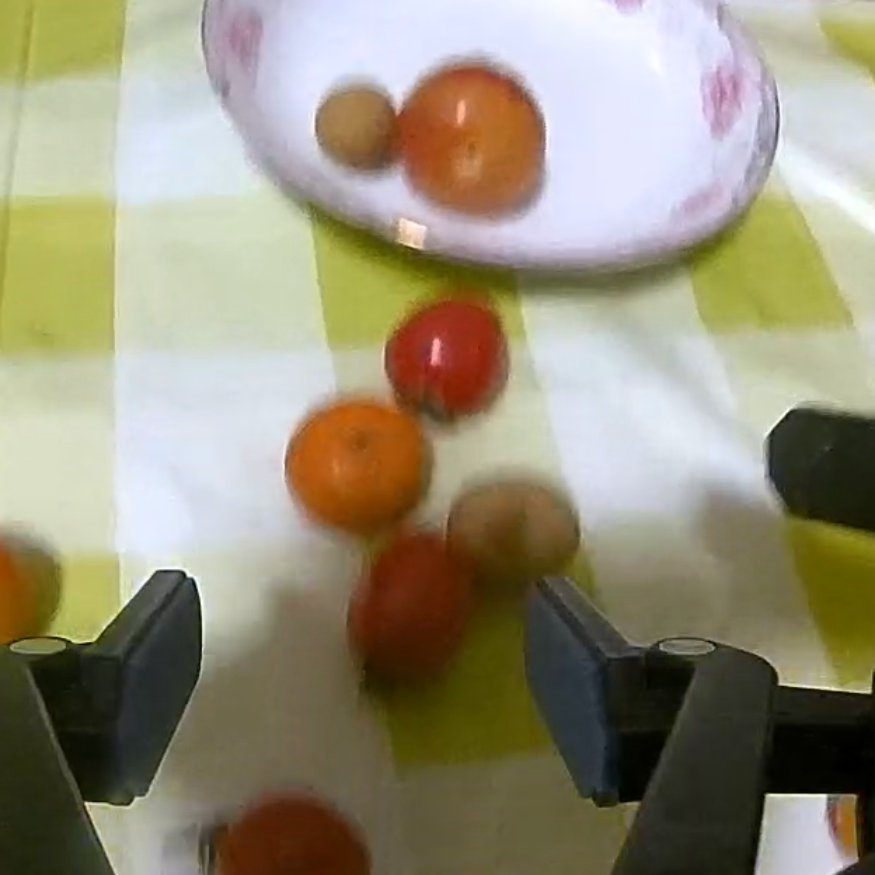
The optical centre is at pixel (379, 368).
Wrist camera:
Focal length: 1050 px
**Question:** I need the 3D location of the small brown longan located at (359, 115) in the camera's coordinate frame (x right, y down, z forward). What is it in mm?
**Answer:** (-3, -70, 295)

